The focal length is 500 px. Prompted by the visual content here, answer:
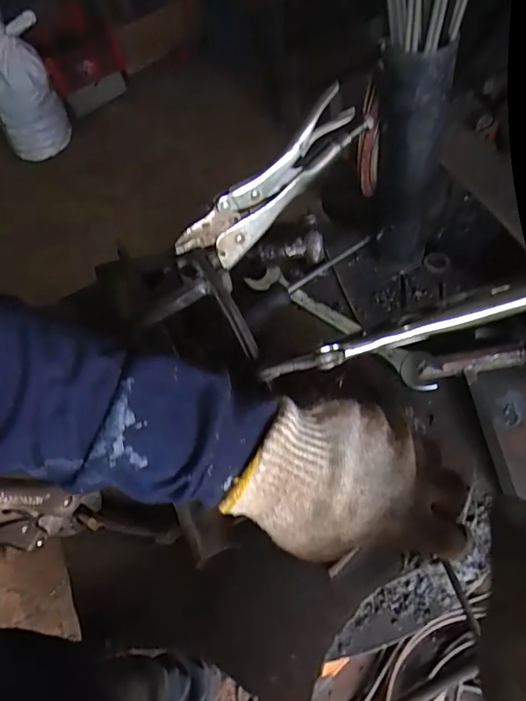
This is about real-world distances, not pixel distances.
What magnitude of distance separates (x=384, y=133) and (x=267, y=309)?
178mm

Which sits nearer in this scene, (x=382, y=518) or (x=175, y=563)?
(x=382, y=518)

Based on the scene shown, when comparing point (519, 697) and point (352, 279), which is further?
point (352, 279)

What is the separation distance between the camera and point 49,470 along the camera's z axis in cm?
24.3

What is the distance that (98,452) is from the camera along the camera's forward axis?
0.769 ft

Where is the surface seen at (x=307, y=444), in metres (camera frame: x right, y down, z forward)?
(0.024, 0.051, 0.272)

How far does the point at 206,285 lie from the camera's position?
1.152ft

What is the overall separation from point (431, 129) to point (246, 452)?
30.2 centimetres

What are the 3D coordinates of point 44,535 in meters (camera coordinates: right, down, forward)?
(-0.139, 0.118, 0.320)

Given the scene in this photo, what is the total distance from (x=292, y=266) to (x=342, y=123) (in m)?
0.17

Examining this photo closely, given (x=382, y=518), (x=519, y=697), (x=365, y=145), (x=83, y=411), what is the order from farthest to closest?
(x=365, y=145)
(x=382, y=518)
(x=83, y=411)
(x=519, y=697)

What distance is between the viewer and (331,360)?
0.29 meters

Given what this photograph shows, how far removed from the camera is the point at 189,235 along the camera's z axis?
0.37 metres

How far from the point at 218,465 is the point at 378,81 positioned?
1.107 ft

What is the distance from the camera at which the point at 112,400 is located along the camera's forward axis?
240 mm

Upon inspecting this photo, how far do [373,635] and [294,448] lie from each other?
0.17m

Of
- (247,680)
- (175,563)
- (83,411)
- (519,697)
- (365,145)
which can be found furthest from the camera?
(365,145)

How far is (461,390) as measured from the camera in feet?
1.42

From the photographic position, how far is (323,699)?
1.843 feet

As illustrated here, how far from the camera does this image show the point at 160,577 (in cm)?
35.7

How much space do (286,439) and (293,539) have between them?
0.190ft

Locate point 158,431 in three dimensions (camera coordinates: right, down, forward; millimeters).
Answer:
(-50, 39, 242)
